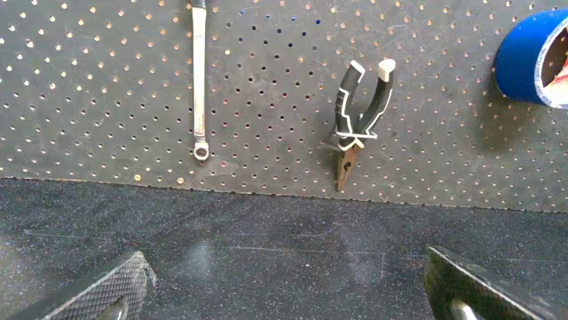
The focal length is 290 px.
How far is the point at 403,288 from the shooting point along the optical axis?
10.90 inches

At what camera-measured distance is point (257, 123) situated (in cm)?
33.3

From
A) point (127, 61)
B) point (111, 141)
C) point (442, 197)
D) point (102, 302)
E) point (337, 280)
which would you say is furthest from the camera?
point (442, 197)

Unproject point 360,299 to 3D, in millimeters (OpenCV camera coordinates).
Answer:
(76, 126, 261)

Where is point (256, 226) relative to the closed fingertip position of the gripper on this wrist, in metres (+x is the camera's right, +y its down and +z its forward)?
(-0.024, 0.038, 0.230)

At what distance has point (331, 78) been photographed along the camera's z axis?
31.4 centimetres

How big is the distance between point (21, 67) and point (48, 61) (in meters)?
0.029

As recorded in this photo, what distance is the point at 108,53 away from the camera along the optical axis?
0.295 m

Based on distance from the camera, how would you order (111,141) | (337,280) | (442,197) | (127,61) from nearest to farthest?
(337,280) < (127,61) < (111,141) < (442,197)

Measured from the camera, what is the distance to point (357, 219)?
0.359 metres

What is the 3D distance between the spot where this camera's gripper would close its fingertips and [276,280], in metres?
0.189

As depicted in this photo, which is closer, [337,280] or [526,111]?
[337,280]

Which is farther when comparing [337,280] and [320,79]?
[320,79]

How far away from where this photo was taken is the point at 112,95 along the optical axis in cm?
31.3

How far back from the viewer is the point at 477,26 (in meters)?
0.295

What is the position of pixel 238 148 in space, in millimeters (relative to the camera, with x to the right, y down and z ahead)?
(-48, -14, 347)

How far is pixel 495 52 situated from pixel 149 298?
419 millimetres

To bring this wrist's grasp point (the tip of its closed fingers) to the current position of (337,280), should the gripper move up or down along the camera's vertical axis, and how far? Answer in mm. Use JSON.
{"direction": "down", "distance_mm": 80}

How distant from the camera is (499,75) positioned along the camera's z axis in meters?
0.314

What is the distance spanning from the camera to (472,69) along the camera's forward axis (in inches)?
12.33

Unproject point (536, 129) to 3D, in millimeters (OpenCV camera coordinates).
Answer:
(317, -39, 350)

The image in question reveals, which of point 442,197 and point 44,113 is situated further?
point 442,197

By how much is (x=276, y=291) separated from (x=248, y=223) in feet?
0.294

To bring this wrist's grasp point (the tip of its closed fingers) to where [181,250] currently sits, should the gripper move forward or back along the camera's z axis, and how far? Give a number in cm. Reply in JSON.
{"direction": "forward", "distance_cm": 18.9}

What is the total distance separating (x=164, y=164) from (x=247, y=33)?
182mm

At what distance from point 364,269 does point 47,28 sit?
1.305 ft

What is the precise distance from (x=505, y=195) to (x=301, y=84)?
324mm
